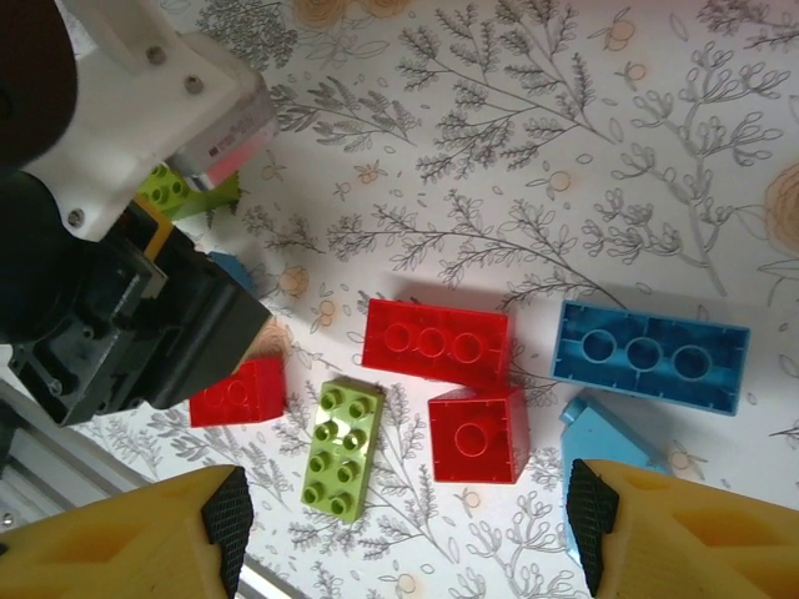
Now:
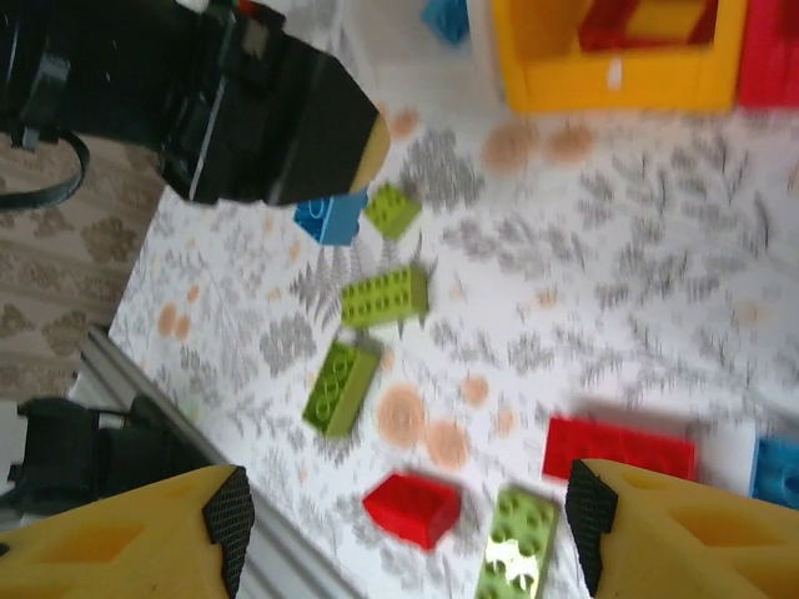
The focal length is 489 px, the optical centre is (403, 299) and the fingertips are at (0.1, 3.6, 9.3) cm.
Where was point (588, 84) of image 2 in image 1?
out of view
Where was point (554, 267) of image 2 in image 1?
[375, 137]
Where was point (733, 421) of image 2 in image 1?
[544, 292]
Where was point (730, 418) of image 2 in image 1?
[542, 289]
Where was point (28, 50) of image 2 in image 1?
out of view
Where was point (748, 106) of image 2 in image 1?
out of view
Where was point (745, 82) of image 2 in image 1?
out of view
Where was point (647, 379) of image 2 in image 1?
[467, 256]
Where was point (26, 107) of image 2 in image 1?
out of view
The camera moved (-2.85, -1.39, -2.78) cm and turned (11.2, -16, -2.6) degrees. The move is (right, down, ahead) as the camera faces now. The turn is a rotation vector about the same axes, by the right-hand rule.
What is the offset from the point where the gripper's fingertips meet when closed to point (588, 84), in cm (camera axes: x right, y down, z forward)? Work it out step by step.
In image 1: out of view, so can't triangulate
Depth ≈ 25.9 cm
Right of the camera ≈ 9.9 cm
Down from the camera ≈ -11.5 cm
From the fingertips = (right, down, depth) - fingertips = (9.9, -11.5, 25.9) - (0.1, 3.6, 9.3) = (9.8, -15.1, 16.6) cm
If I closed now, would that point be between the fingertips? no
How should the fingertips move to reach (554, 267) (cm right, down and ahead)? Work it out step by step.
In image 1: (375, 137)
Lens distortion: small
Without the rotation = (375, 137) rotated by (-11.2, 16, 2.6) degrees = (517, 238)
Parallax in x = 517 - 554 = -37 px
Pixels from centre = 517 - 403 = 114 px
Depth = (focal length × move right - pixels from centre × move ahead) / parallax = (489 × (-2.85) - 114 × (-2.78)) / (-37) = (-1393.65 - (-316.92)) / (-37) = -1076.73 / (-37) = 29.1 cm
Right of the camera = (x - centre x) × depth / focal length = (554 - 403) × 29.1 / 489 = 9.0 cm
Down from the camera = (y - centre y) × depth / focal length = (267 - 299) × 29.1 / 489 = -1.9 cm
From the fingertips = (right, down, depth) - fingertips = (9.0, -1.9, 29.1) - (0.1, 3.6, 9.3) = (8.9, -5.5, 19.8) cm
If I closed now, would that point be between the fingertips? no
